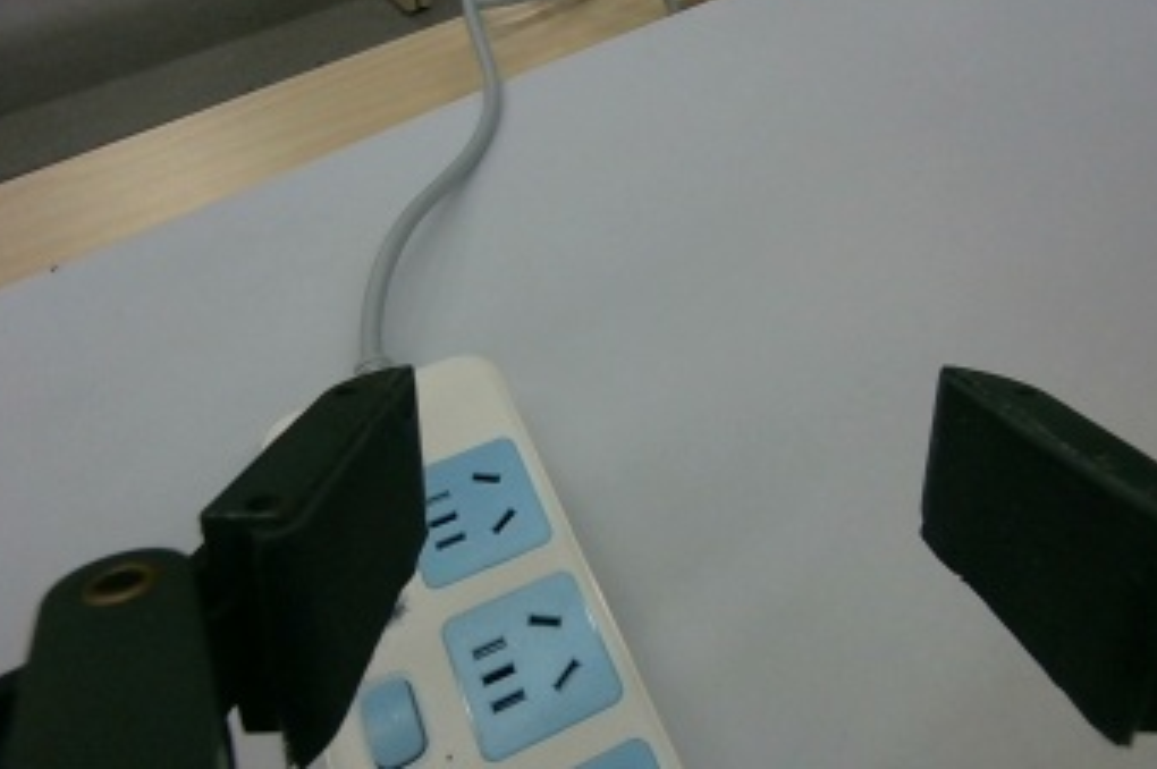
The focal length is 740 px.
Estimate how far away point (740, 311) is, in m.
0.28
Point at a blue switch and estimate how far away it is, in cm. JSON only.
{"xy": [389, 702], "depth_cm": 16.6}
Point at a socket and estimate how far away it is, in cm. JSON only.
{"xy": [539, 678], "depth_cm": 16.9}
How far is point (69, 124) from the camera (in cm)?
142.7
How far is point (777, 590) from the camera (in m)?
0.21
